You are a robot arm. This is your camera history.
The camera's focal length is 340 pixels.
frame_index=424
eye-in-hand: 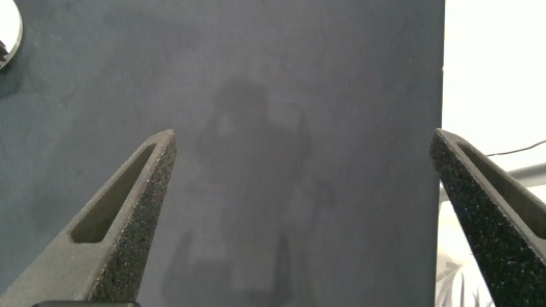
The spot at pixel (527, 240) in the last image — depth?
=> 76 millimeters
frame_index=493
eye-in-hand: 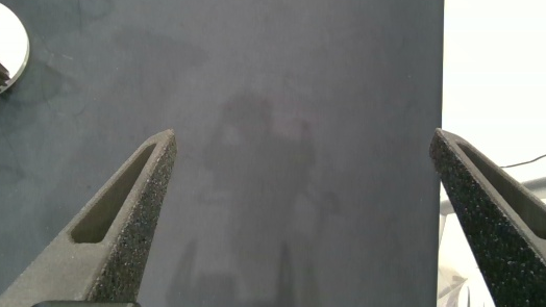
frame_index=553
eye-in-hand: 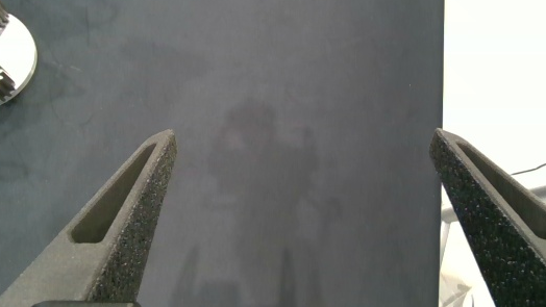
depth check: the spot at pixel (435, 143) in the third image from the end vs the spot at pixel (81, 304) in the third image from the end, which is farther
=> the spot at pixel (435, 143) in the third image from the end
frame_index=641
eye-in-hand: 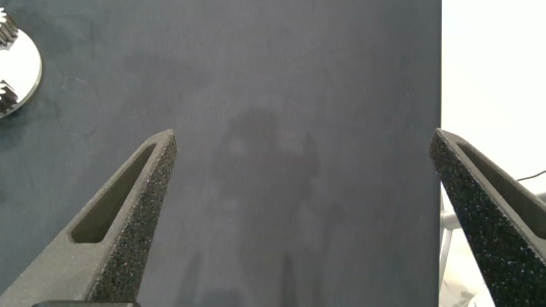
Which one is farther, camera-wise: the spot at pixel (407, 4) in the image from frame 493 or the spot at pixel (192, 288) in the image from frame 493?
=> the spot at pixel (407, 4) in the image from frame 493
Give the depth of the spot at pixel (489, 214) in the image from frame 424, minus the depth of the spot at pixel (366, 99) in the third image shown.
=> -384 millimeters
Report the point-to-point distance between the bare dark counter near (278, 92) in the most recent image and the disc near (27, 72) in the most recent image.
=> 303 millimeters
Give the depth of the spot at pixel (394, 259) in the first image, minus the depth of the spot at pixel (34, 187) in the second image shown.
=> 54 millimeters
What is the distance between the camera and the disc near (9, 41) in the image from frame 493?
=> 371 millimeters
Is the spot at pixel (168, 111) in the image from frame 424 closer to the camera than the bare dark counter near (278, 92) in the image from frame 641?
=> yes
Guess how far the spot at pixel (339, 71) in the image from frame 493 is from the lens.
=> 467 millimeters
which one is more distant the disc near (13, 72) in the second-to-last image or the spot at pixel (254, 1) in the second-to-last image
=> the spot at pixel (254, 1) in the second-to-last image
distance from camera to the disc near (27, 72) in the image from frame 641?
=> 392 millimeters
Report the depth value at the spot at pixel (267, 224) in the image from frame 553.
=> 396 millimeters
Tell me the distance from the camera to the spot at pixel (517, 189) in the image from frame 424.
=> 90 millimeters
